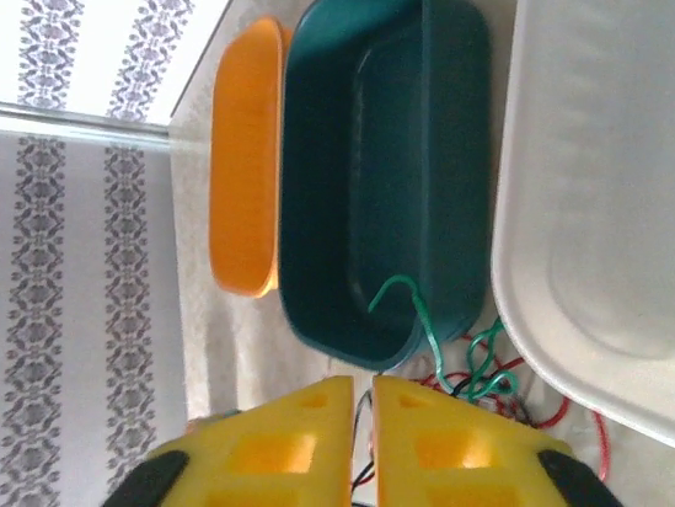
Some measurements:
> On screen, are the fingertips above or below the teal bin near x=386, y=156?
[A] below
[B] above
A
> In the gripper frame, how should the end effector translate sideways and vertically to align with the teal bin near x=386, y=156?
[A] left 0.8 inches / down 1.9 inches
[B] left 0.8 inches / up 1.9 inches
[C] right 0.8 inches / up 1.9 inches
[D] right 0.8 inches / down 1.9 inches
D
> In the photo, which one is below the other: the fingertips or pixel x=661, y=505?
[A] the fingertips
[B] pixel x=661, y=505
B
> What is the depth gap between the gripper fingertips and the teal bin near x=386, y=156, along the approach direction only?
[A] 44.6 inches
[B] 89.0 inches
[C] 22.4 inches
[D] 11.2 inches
D
